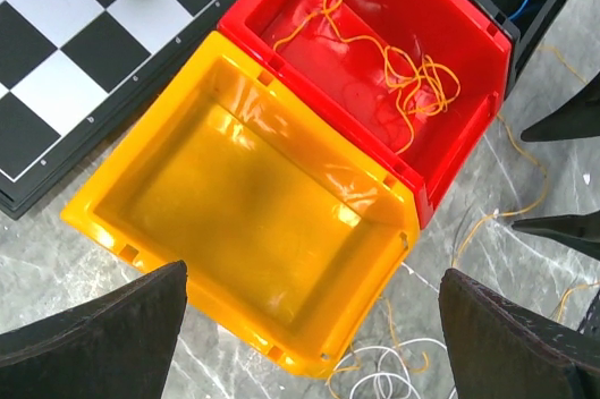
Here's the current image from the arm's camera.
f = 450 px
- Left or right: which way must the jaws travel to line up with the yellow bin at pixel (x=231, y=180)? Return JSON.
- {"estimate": "left"}
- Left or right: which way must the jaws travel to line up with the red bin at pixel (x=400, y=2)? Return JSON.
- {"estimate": "right"}
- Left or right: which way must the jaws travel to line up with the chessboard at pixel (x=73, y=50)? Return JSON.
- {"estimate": "left"}
